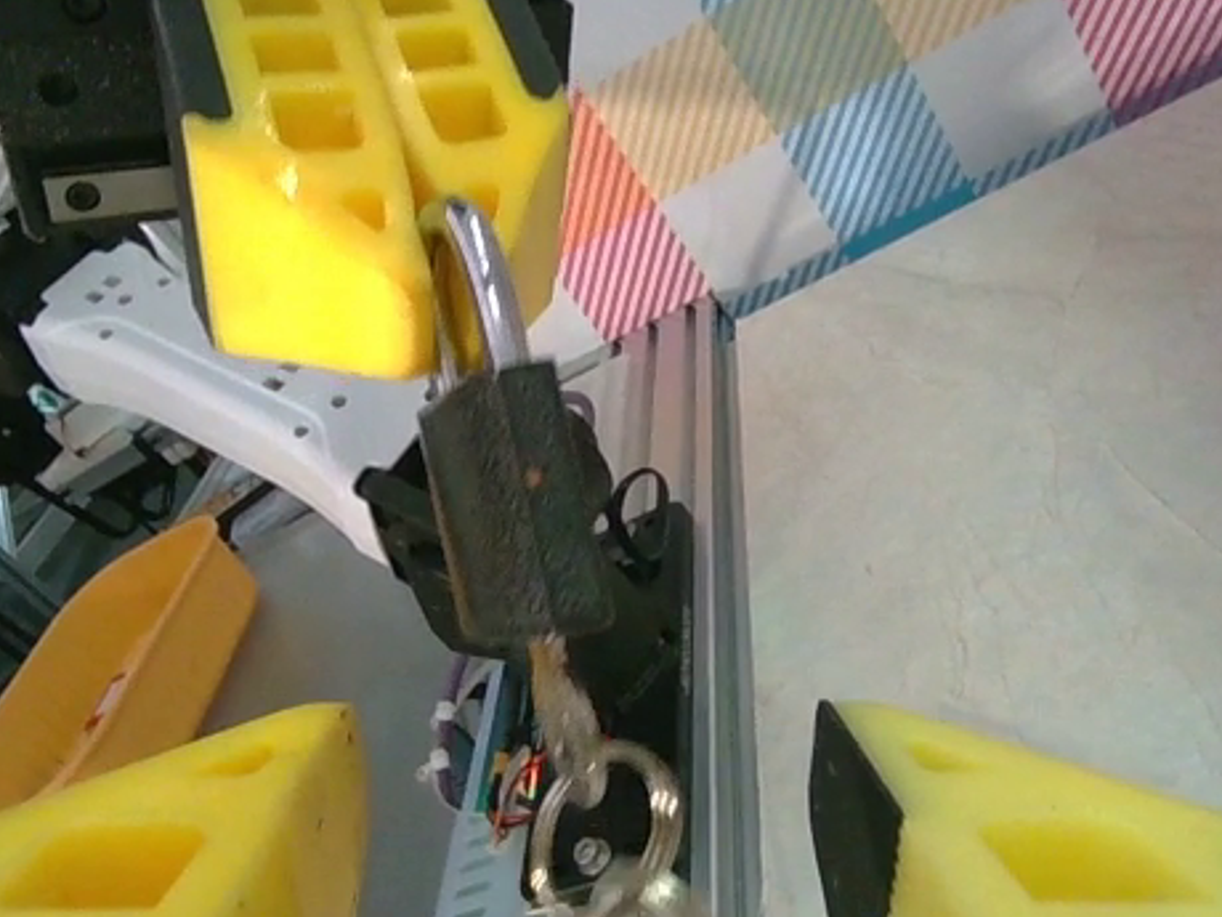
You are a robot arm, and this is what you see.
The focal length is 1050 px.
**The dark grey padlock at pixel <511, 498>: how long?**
3 centimetres

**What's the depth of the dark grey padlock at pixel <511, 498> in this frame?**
11 centimetres

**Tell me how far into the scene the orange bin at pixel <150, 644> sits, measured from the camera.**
63 centimetres

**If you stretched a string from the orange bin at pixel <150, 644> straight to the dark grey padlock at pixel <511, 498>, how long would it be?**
60 centimetres

